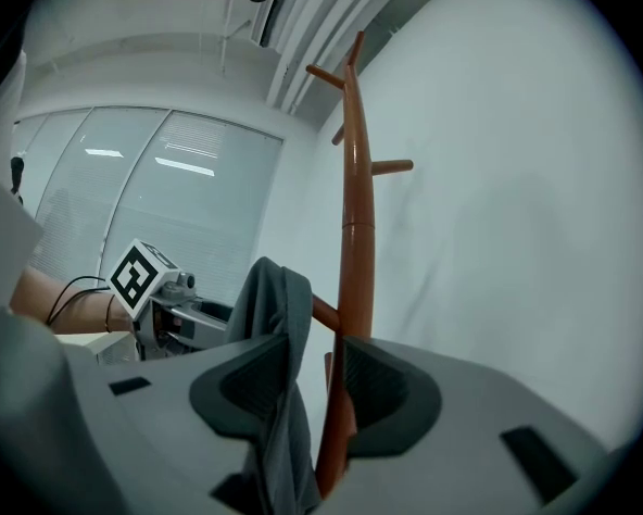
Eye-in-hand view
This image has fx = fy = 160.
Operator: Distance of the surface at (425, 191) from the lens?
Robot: roughly 33.5 centimetres
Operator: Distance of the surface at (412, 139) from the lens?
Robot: roughly 37.4 centimetres
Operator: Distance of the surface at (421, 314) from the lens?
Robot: roughly 29.9 centimetres
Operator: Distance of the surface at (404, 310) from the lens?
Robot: roughly 33.8 centimetres
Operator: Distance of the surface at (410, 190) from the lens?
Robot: roughly 37.5 centimetres
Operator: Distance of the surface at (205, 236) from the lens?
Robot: roughly 84.3 centimetres
